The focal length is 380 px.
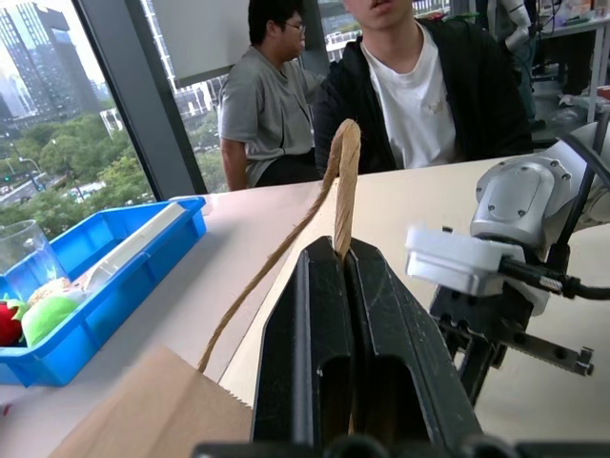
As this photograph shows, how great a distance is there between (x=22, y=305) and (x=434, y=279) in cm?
48.7

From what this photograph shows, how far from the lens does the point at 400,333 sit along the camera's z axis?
6.3cm

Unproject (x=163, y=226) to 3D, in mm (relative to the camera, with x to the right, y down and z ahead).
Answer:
(-201, -9, 544)

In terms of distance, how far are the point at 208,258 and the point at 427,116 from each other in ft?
1.98

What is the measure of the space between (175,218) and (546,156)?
475 mm

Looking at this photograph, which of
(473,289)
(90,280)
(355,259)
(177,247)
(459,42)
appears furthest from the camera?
(459,42)

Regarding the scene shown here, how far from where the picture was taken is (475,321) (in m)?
0.20

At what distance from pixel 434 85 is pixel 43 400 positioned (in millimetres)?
877

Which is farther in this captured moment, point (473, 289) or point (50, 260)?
point (50, 260)

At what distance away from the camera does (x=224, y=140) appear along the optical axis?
4.176 ft

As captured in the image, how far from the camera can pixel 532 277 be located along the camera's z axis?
0.571ft

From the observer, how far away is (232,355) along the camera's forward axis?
0.36m

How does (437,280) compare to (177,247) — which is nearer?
(437,280)

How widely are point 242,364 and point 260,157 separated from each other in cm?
108.1

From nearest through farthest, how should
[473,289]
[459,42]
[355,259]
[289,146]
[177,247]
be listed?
[355,259], [473,289], [177,247], [459,42], [289,146]

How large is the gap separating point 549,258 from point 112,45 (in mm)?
1247

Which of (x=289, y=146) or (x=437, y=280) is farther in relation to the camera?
(x=289, y=146)

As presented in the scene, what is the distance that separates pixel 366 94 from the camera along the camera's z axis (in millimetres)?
868

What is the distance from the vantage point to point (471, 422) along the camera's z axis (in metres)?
0.06

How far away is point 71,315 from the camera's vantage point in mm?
386

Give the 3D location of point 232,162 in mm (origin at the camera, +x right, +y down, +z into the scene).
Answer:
(-244, -244, 1303)

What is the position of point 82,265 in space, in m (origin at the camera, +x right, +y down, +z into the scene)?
(-0.362, 0.054, 0.615)

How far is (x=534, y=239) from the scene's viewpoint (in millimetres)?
211
